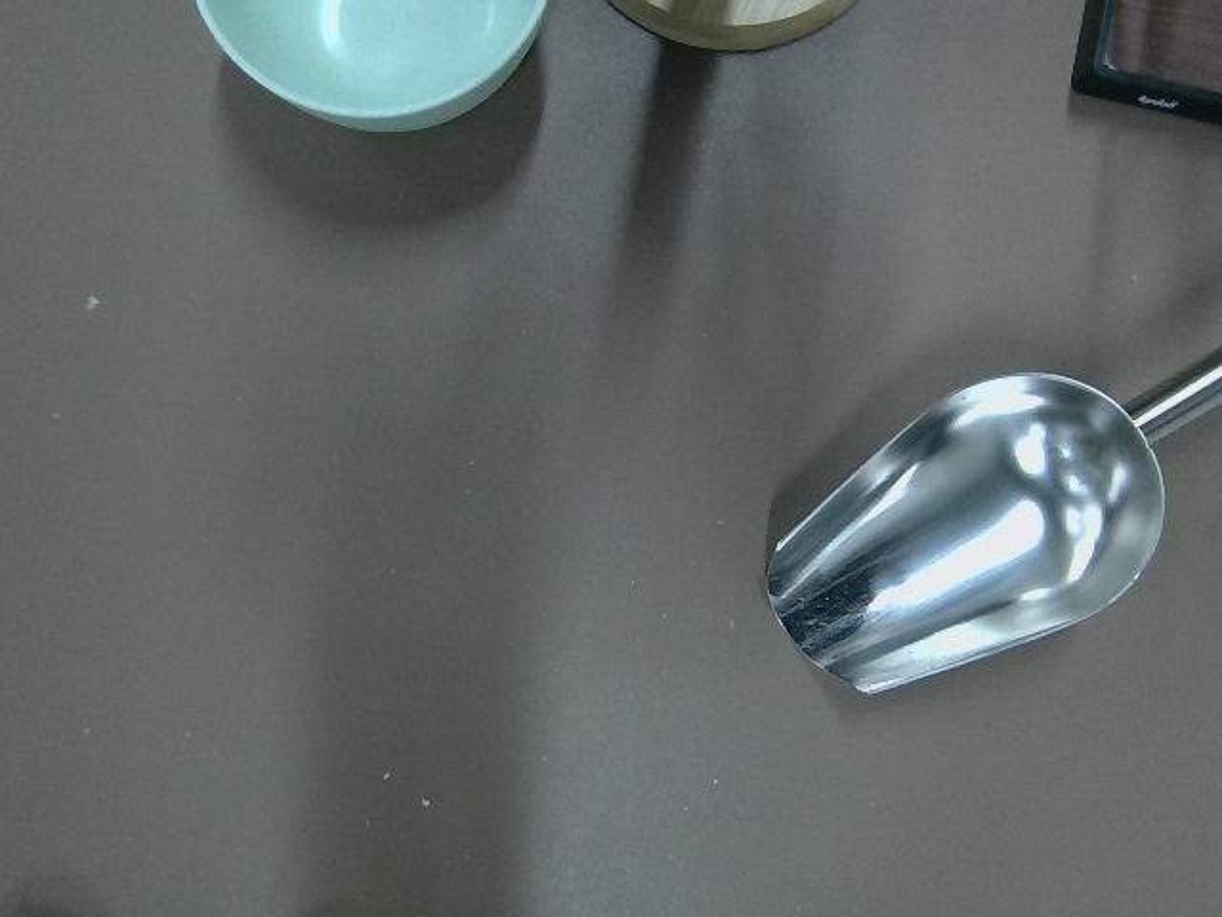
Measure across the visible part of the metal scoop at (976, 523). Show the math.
Physical size ≈ 15.0 cm
Edges: (771, 600), (1155, 456)
Size in pixels = √((1155 − 771)² + (600 − 456)²) = 410 px
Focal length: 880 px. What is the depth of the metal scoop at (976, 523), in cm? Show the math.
Distance from the camera = focal length × physical size ÷ size in pixels = 880 × 15.0 ÷ 410 = 32.2 cm
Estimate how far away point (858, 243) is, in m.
0.371
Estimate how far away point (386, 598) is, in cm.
36.1
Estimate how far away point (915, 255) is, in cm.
37.1
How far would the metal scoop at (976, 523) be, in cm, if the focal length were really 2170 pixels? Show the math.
Distance from the camera = focal length × physical size ÷ size in pixels = 2170 × 15.0 ÷ 410 = 79.4 cm
